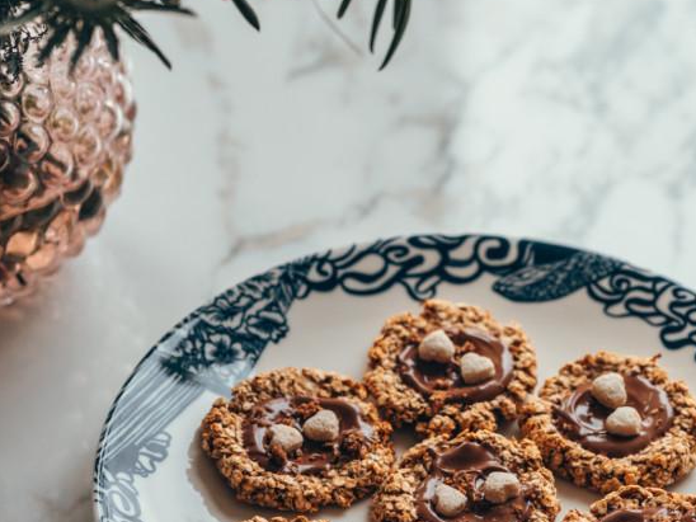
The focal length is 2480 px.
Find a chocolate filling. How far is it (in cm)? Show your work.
Position in the image: (310, 448)
Endpoints: (243, 437), (374, 432)
Apparent span = sqrt((374 - 243)^2 + (437 - 432)^2) = 131 px
Actual span ≈ 5.0 cm
Depth = focal length * actual span / apparent span = 2480 * 5.0 / 131 = 94.7 cm
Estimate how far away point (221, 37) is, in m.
1.216
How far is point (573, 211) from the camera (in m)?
1.111
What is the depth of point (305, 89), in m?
1.177
